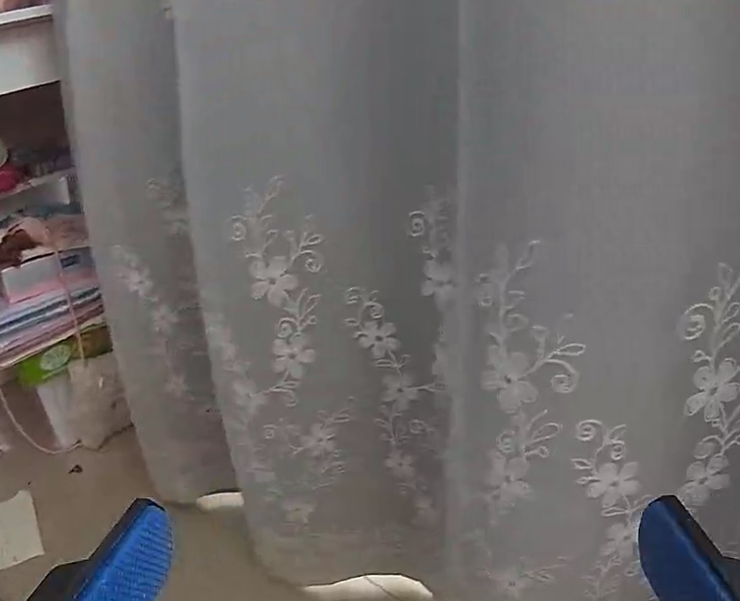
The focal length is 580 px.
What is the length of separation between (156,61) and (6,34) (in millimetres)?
353

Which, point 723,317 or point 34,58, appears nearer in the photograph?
point 723,317

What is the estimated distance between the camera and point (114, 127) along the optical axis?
1.929 ft

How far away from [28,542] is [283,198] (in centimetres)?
71.1

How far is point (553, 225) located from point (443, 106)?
0.519ft

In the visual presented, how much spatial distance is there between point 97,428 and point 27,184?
19.04 inches

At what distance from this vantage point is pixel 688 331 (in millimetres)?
267

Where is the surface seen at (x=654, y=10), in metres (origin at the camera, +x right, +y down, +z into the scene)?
(0.123, -0.132, 0.210)

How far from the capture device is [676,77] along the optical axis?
0.727 feet

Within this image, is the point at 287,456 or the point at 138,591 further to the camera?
the point at 287,456

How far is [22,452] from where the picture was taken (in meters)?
0.929

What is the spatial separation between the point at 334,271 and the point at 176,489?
0.501m

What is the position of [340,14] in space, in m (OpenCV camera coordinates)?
(-0.023, -0.205, 0.376)

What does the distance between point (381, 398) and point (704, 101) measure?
37.8 centimetres

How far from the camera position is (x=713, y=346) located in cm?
27.0

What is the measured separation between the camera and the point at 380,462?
555 mm

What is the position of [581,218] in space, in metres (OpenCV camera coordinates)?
(0.099, -0.040, 0.259)

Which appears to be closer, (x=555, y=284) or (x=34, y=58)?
(x=555, y=284)

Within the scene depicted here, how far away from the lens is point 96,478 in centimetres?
86.7

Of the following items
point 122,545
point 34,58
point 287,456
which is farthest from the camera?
point 34,58

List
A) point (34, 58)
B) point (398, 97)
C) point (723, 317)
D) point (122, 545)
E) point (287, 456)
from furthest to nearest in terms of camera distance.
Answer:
1. point (34, 58)
2. point (287, 456)
3. point (398, 97)
4. point (723, 317)
5. point (122, 545)

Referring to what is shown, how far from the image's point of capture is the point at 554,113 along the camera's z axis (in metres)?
0.245

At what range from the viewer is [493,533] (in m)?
0.363
